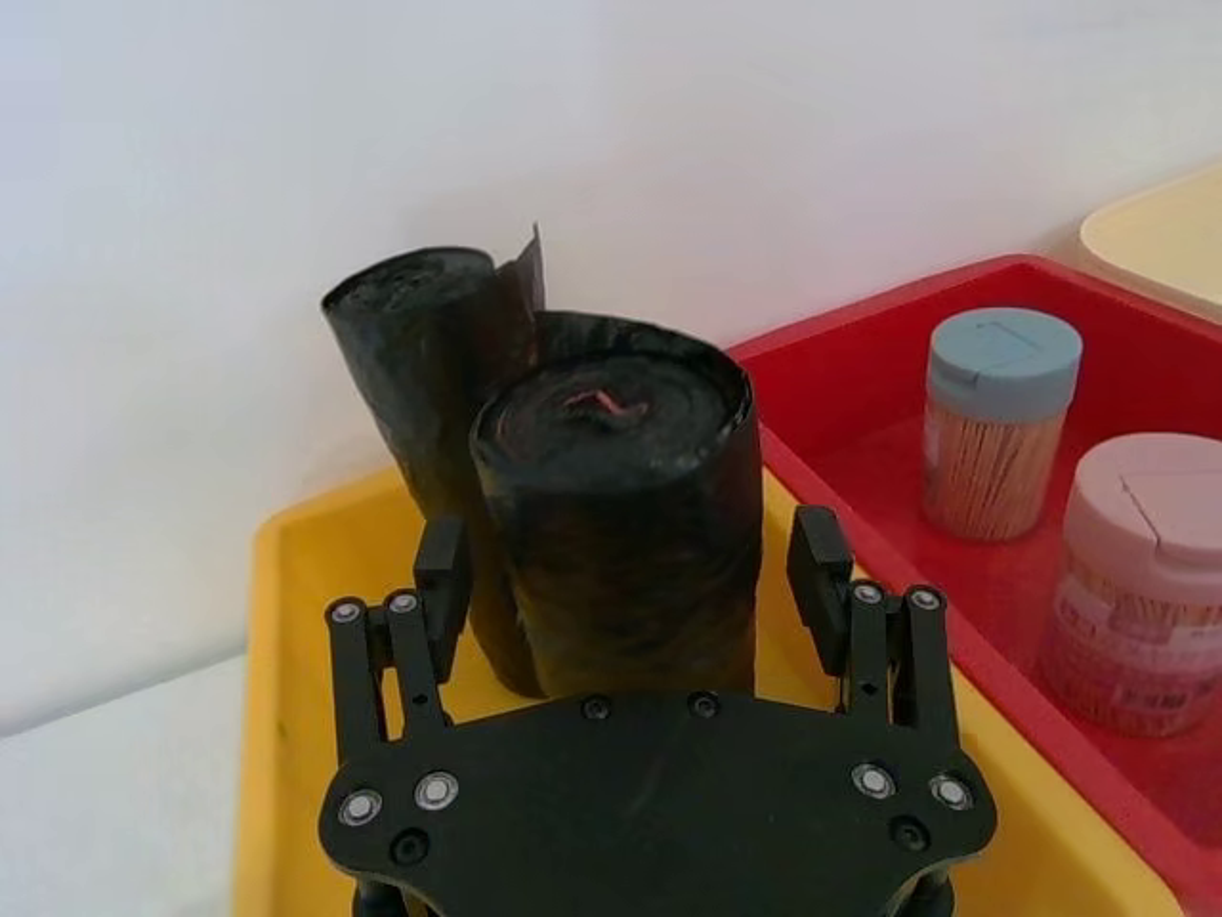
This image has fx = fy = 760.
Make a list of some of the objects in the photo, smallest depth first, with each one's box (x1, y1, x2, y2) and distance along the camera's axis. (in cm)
black garbage bag roll: [472, 313, 762, 697]; 11.7 cm
yellow plastic bin: [235, 472, 1182, 917]; 15.4 cm
black garbage bag roll: [323, 235, 544, 695]; 18.7 cm
pink lid toothpick container: [1041, 434, 1222, 736]; 20.9 cm
blue lid toothpick container: [924, 308, 1083, 541]; 25.7 cm
red plastic bin: [733, 256, 1222, 915]; 34.8 cm
yellow plastic bin: [1077, 162, 1222, 323]; 37.4 cm

